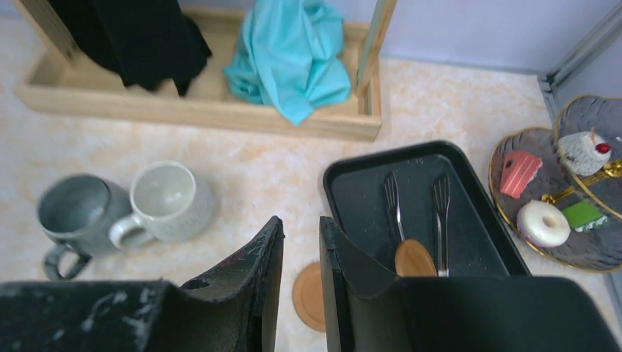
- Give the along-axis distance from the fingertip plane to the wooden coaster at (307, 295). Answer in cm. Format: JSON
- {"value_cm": 7.1}
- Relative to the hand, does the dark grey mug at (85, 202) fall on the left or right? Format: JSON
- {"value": "left"}
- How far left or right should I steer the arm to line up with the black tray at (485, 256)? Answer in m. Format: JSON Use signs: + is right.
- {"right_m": 0.259}
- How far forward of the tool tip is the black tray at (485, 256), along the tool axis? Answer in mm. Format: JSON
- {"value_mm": 129}
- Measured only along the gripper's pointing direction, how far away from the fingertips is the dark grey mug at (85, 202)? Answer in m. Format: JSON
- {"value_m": 0.158}
